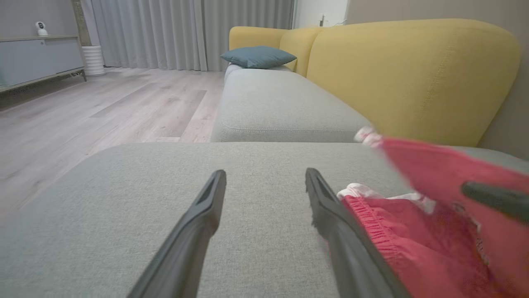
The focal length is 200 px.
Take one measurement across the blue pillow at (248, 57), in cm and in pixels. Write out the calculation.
True size: about 65.6 cm
Edge pixels: (221, 57), (296, 57)
Apparent size = 296 - 221 = 75 px
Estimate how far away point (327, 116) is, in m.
0.678
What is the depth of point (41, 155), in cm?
97.9
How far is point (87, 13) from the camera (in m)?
2.722
